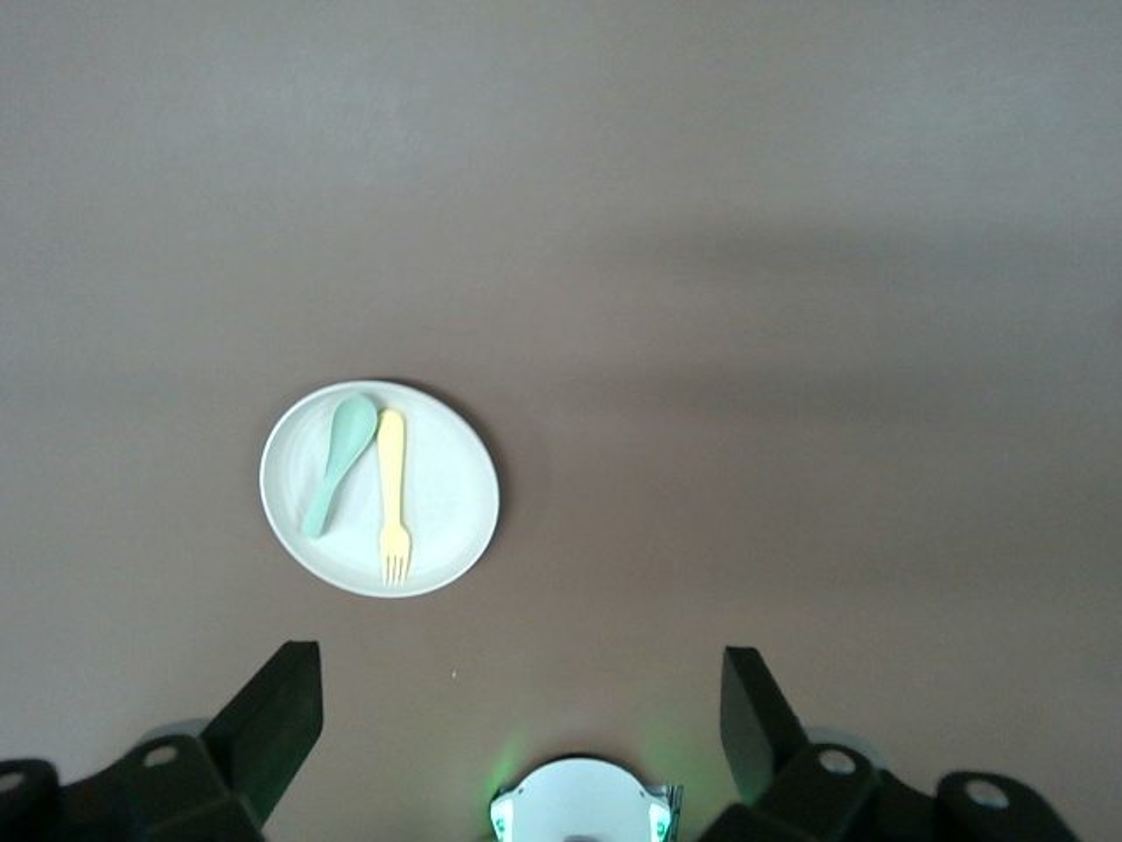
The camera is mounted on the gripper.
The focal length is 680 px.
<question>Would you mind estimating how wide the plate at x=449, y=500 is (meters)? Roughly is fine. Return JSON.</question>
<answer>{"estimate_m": 0.20}</answer>
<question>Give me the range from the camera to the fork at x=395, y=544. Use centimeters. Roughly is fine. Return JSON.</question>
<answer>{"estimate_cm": 60}</answer>
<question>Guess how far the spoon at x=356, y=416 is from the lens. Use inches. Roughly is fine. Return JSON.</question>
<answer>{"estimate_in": 22}</answer>
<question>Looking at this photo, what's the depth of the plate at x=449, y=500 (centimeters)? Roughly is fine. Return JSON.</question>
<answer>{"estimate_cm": 58}</answer>
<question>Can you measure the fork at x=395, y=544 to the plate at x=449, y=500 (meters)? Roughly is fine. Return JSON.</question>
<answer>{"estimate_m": 0.06}</answer>
